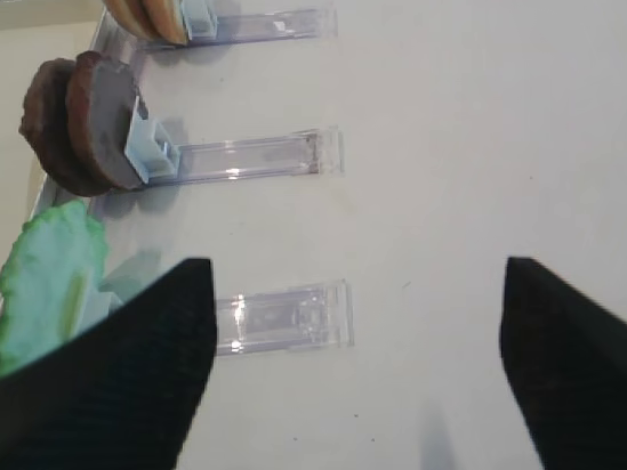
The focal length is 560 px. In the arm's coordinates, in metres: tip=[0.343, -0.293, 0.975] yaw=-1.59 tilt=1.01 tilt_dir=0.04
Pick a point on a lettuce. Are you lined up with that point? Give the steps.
Lettuce: pixel (55, 264)
Going straight down, the gripper lands at: (390, 460)
Error right in the image ≈ -0.163 m
Error up in the image ≈ 0.078 m
Image right, in the arm's axes = (cos(yaw), sin(yaw)) = (cos(-1.59), sin(-1.59)) = (-0.019, -1.000)
Image up, in the arm's axes = (-sin(yaw), cos(yaw)) = (1.000, -0.019)
Move = error right × image right + error up × image up = -0.163 × (-0.019, -1.000) + 0.078 × (1.000, -0.019) = (0.081, 0.162) m
Target = tip + move = (0.343, -0.293) + (0.081, 0.162) = (0.424, -0.131) m
Length of the move = √(0.081² + 0.162²) = 0.181 m
Lined up (within 0.02 m)? 0.181 ≥ 0.02, so no
